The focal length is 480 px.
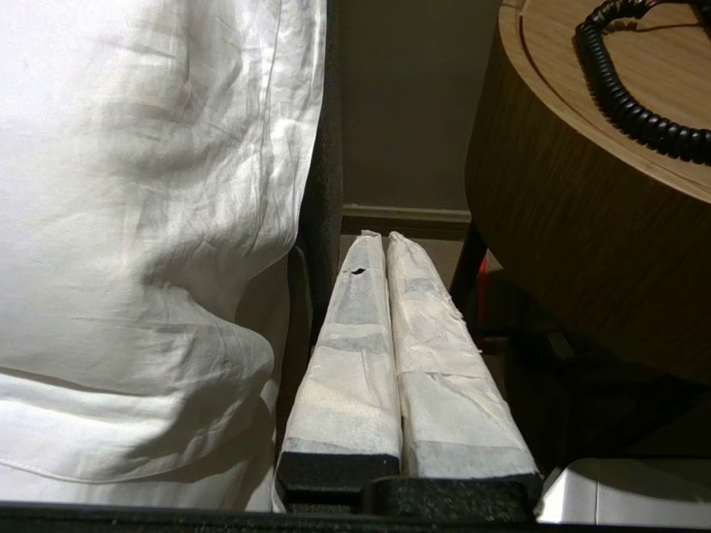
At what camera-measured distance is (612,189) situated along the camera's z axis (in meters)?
0.29

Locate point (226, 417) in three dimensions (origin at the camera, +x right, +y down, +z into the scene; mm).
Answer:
(-75, 87, 274)

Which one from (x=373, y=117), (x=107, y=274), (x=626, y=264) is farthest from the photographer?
(x=373, y=117)

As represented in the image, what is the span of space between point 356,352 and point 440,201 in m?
0.92

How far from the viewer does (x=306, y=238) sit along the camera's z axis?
63.1 centimetres

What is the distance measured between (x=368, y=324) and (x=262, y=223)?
204 millimetres

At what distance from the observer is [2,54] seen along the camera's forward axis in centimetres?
20.9

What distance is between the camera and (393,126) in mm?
797

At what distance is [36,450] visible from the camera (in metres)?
0.20

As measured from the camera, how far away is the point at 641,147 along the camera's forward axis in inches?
11.31

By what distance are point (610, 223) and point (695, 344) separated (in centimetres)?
11.0

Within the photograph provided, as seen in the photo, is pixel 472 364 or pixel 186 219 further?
pixel 186 219

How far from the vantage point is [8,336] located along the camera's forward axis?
19.6 centimetres

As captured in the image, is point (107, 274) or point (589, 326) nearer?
point (107, 274)

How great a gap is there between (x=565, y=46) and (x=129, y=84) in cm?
28.5

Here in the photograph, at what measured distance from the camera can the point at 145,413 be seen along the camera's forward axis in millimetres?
219

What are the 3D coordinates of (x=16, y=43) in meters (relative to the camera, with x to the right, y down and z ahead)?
(-0.154, -0.101, 0.213)
